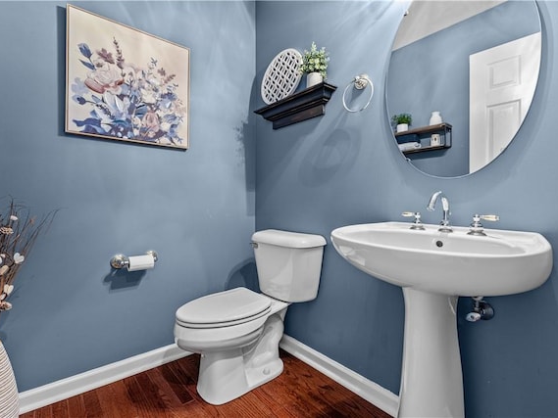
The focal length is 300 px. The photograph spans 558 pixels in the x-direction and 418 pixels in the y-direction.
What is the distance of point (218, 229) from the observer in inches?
74.0

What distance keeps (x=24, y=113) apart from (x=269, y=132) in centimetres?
123

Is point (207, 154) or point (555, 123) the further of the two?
point (207, 154)

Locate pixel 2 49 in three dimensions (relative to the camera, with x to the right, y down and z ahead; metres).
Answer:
(-1.14, -0.66, 1.21)

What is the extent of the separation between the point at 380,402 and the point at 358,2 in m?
1.83

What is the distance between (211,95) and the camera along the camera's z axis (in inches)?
72.1

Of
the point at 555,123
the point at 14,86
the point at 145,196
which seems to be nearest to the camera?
the point at 555,123

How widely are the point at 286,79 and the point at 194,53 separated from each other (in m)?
0.57

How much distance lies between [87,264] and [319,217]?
3.86ft

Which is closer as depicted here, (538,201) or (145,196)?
(538,201)

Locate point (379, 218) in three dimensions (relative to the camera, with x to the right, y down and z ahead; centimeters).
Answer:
(45, 4, 135)

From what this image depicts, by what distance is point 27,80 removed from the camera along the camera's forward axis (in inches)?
49.8

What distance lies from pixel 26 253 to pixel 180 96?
1.07 metres

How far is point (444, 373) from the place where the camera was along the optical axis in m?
0.97

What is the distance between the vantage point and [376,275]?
87 centimetres

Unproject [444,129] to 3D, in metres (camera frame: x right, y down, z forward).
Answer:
(0.62, -0.30, 1.15)

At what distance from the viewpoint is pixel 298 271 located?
5.04 ft

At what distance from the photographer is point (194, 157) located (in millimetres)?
1761

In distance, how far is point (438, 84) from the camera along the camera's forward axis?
45.8 inches

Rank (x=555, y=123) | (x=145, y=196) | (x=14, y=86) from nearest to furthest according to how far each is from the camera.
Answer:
(x=555, y=123), (x=14, y=86), (x=145, y=196)

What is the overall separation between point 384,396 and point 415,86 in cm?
132

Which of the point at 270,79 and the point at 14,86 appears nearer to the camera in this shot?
the point at 14,86

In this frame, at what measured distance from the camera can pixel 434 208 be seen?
1.17 metres
